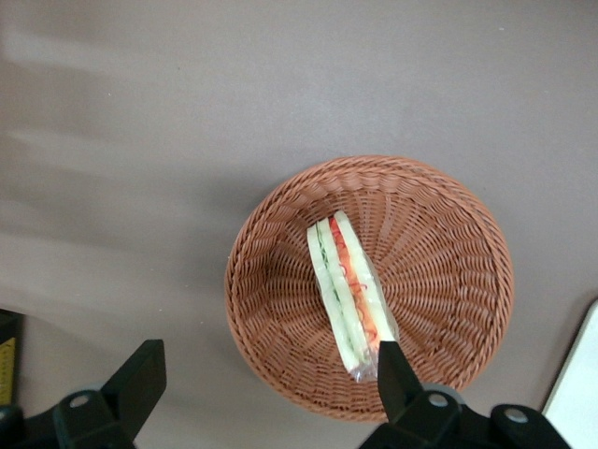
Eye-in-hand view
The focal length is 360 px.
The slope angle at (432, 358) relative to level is 57°.
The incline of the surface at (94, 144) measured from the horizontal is 0°.
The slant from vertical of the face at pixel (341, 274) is 46°.
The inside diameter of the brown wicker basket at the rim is 272 millimetres.
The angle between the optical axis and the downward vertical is 12°.
